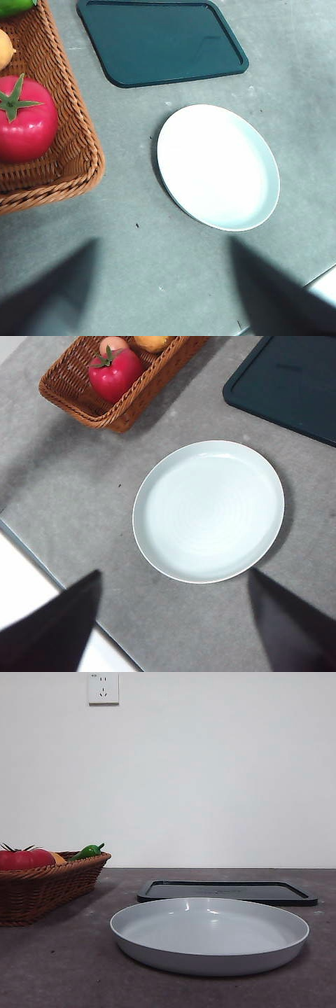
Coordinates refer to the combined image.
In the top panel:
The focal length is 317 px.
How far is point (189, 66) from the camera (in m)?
0.504
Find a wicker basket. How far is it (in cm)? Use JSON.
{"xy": [78, 150], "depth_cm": 32.4}
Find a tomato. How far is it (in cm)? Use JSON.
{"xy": [13, 128], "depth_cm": 27.7}
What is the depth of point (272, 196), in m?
0.446
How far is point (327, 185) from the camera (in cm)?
51.5
